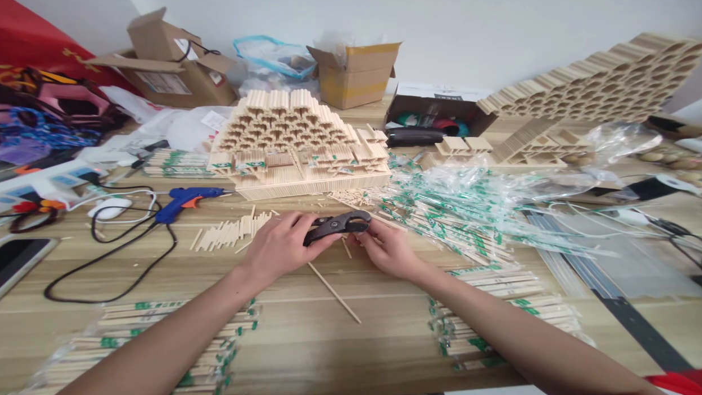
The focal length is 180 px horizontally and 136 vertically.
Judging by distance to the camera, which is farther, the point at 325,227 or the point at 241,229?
the point at 241,229

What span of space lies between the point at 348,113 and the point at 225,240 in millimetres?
707

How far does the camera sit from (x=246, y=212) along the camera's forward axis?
0.38 m

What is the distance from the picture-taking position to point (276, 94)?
8.61 inches

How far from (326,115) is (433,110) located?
0.51 m

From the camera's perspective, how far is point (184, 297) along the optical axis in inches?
10.89

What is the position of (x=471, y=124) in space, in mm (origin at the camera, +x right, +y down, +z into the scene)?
(398, -321, 609)

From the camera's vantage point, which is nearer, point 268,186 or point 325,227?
point 325,227

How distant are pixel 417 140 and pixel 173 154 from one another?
71.3 centimetres

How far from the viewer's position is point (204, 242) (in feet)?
1.09

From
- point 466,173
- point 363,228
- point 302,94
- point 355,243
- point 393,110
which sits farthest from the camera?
point 393,110

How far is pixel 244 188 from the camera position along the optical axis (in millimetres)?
357

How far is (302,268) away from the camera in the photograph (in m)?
0.31

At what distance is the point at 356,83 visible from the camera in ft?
2.11

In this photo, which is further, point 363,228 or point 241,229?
point 241,229

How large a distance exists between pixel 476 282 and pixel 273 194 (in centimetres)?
44.6

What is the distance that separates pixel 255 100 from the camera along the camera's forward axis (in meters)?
0.20

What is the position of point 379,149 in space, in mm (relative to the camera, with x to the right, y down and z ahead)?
(54, -122, 348)

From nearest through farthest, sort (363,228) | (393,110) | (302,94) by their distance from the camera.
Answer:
1. (302,94)
2. (363,228)
3. (393,110)

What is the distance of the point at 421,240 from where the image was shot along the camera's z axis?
0.37 m

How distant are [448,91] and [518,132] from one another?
26.0 centimetres

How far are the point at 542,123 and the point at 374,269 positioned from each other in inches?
19.81

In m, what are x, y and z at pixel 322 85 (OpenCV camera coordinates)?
(-0.118, -0.608, 0.722)
